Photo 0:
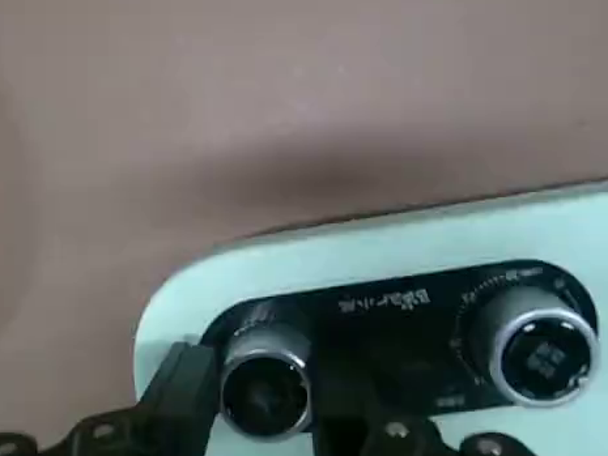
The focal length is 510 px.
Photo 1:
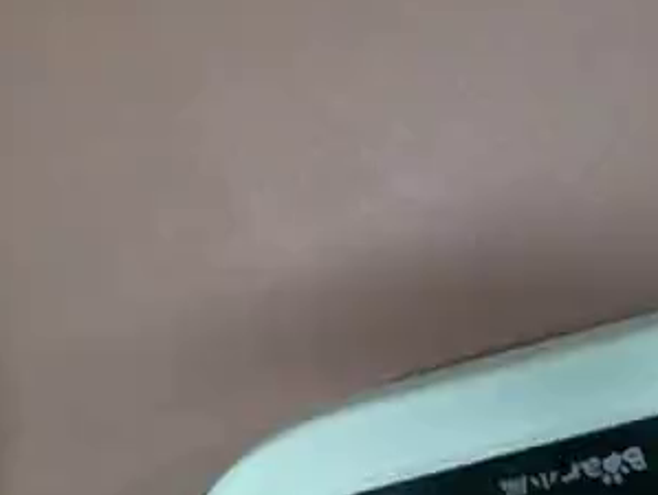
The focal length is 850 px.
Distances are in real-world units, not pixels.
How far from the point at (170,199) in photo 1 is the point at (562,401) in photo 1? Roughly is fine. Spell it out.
One hundred twenty-three millimetres

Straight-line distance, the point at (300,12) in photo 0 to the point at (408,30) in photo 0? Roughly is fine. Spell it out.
Forty-six millimetres

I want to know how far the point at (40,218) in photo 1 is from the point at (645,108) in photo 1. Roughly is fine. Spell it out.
One hundred sixty-five millimetres

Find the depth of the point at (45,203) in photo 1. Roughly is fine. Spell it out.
Two hundred forty-five millimetres

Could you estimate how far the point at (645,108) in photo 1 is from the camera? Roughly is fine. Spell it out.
Two hundred eighteen millimetres

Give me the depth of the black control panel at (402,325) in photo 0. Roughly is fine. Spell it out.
One hundred seventy-two millimetres

